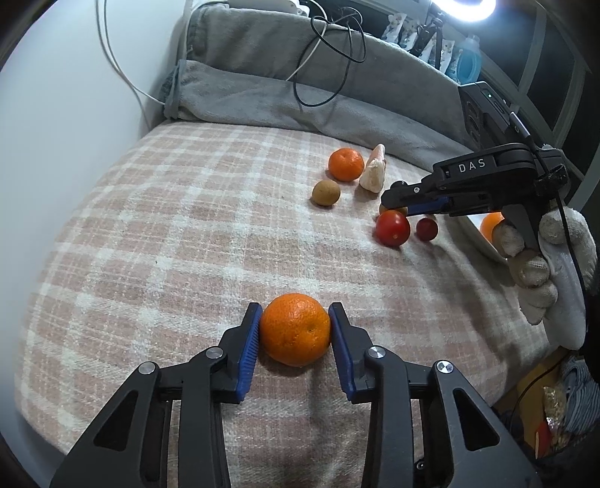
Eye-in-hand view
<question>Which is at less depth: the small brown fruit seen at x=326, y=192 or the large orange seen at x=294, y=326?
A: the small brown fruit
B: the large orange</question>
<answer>B</answer>
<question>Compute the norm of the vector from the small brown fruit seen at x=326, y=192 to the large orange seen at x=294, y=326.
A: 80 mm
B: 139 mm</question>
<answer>B</answer>
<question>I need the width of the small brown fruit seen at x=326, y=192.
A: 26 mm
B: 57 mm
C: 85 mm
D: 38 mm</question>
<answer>A</answer>
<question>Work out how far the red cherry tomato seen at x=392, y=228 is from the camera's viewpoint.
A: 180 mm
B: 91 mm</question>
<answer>A</answer>
